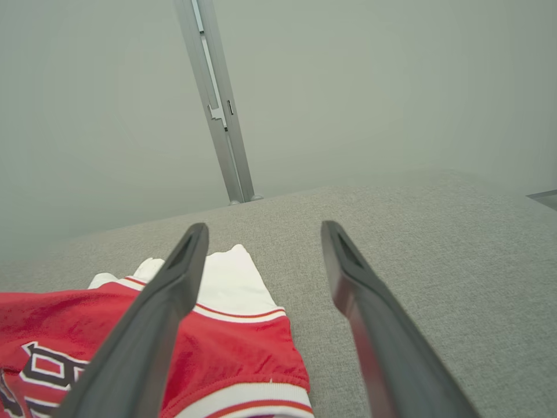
pixel column 419, row 122 depth:
30 in
depth of pixel column 429, row 169:
21 in
pixel column 488, row 265 distance from viewpoint:
11 in
pixel column 339, row 348 distance from viewpoint:
9 in
pixel column 24, row 298 camera range:
8 in
camera range to pixel column 318, row 387:
8 in
